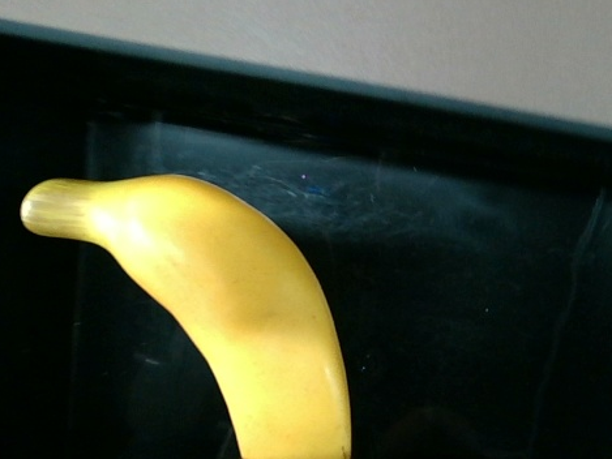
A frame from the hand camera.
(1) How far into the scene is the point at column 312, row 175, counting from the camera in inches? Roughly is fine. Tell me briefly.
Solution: 10 inches or so.
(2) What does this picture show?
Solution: A shiny yellow banana, possibly a fake one, lies on a scuffed, glossy black surface with a pale area beyond its edge.
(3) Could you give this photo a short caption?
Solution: Yellow banana on a black surface
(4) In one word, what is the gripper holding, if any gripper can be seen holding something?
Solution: Nothing
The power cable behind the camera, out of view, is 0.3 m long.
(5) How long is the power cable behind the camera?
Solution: The power cable is 0.3 m long.
